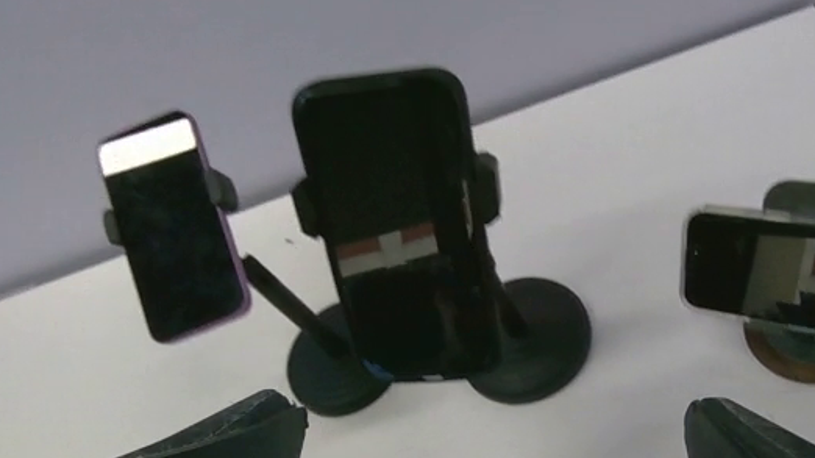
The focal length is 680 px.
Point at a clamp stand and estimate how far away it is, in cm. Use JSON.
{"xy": [807, 355], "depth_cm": 46.8}
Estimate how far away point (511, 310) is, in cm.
52.2
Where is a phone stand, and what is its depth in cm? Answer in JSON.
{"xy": [542, 308], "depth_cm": 54.5}
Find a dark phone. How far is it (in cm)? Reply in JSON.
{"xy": [384, 121], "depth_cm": 27.8}
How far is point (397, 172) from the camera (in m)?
0.29
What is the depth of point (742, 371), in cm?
48.7
